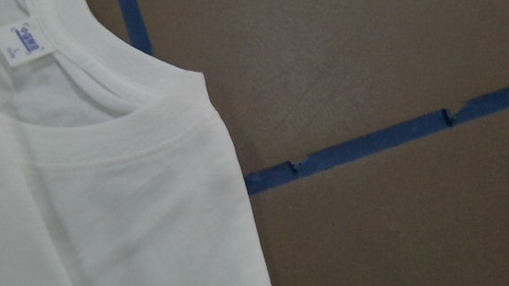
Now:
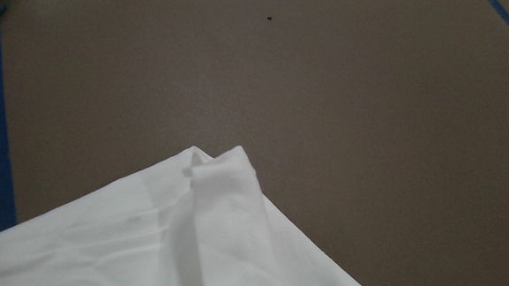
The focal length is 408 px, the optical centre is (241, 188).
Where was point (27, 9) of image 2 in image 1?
out of view
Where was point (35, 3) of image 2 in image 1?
out of view
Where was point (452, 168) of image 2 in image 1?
out of view
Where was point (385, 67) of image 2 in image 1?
out of view
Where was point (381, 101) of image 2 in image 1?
out of view
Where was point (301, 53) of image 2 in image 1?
out of view
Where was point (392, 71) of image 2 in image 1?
out of view
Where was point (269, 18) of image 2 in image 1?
out of view
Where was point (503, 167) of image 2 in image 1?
out of view
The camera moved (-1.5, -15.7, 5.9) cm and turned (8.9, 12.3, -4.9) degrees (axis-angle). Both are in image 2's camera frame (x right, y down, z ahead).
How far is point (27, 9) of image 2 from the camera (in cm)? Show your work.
In image 1: out of view, so can't triangulate
Depth ≈ 27.0 cm
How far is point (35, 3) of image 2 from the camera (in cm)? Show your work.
In image 1: out of view, so can't triangulate
Depth ≈ 27.3 cm
